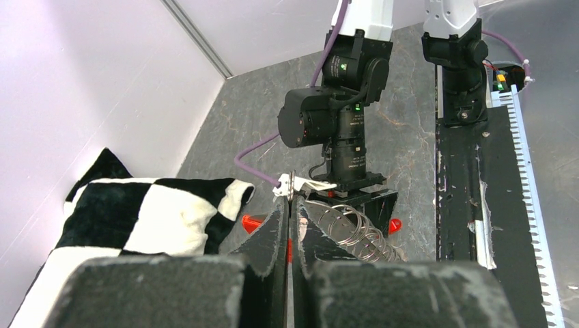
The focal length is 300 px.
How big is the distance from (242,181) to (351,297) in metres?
0.661

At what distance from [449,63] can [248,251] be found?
534mm

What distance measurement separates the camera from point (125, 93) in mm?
796

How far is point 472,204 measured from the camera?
0.448 meters

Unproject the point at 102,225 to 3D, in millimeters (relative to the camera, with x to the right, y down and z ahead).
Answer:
(-352, 112, 539)

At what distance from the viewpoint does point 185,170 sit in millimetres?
871

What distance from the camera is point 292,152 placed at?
70.0 cm

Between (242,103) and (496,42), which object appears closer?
(496,42)

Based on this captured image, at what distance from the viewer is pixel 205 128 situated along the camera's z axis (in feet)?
3.136

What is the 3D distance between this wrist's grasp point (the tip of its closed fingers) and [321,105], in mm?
224

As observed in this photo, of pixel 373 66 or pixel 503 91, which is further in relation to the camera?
pixel 503 91

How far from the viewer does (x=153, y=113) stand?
2.830 ft

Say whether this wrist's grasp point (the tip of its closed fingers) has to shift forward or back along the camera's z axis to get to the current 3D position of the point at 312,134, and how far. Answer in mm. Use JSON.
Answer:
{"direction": "forward", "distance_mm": 202}

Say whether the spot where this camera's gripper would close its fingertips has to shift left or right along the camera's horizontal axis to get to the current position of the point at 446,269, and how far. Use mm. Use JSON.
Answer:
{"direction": "right", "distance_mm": 19}

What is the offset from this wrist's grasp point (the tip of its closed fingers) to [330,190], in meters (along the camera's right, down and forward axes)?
(0.050, 0.016, 0.240)

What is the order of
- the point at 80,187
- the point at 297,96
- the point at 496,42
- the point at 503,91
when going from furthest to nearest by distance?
the point at 80,187, the point at 496,42, the point at 503,91, the point at 297,96

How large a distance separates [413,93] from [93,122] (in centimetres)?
75.9

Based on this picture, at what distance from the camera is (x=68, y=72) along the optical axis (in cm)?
68.5

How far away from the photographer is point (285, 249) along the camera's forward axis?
8.6cm

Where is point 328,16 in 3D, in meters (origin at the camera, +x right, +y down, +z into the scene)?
(0.097, -0.424, 0.837)

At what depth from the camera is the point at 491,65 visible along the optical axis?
565 millimetres

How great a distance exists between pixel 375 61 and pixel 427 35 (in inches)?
7.98

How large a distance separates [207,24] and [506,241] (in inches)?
39.03

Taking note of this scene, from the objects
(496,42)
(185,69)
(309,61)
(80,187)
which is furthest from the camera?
(185,69)

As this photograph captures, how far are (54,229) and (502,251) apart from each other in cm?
84.4

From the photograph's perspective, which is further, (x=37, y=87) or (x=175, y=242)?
(x=37, y=87)

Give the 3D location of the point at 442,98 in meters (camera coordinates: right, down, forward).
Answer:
(0.294, -0.132, 0.584)
